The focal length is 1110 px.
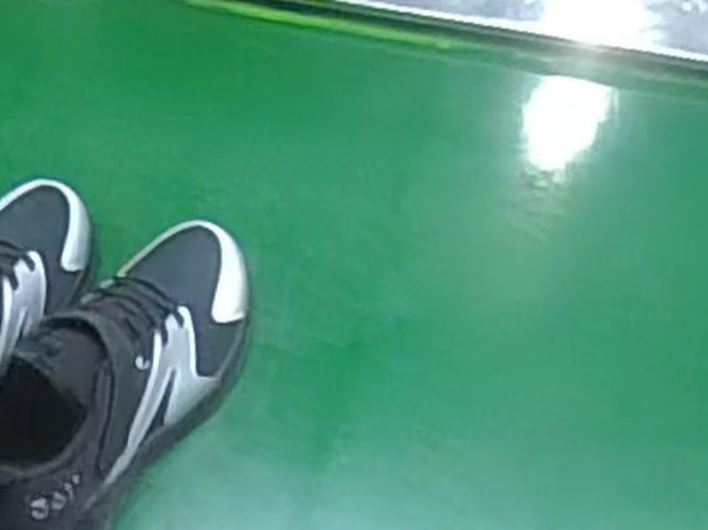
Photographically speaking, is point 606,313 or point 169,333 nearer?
point 169,333

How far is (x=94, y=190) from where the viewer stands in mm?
838

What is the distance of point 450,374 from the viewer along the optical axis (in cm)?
75.5

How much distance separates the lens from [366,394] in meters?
0.736

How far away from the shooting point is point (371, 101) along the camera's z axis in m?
0.881

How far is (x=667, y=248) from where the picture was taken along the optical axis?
0.821 m

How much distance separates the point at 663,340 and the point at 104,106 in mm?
465

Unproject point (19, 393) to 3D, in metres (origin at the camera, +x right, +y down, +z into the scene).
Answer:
(-0.190, 0.073, 0.618)

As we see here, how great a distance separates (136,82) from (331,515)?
16.10 inches

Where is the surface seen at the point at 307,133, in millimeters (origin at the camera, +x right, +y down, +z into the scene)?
(-37, -103, 865)

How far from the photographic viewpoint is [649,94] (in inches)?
34.28

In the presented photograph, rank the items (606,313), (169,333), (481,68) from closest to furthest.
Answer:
(169,333)
(606,313)
(481,68)

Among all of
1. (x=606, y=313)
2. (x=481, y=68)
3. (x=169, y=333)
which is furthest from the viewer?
(x=481, y=68)

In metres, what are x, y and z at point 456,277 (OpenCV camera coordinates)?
(0.072, 0.008, 0.800)

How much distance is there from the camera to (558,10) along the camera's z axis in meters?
0.922

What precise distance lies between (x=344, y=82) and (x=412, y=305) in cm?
21.3

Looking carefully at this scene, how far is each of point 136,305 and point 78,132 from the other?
0.254 metres

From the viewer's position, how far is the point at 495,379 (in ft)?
2.484

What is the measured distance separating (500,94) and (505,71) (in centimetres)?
2.6

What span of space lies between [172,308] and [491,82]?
0.343 m

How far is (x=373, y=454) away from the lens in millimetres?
712

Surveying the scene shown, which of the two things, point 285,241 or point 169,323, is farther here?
point 285,241

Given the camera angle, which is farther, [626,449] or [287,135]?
[287,135]
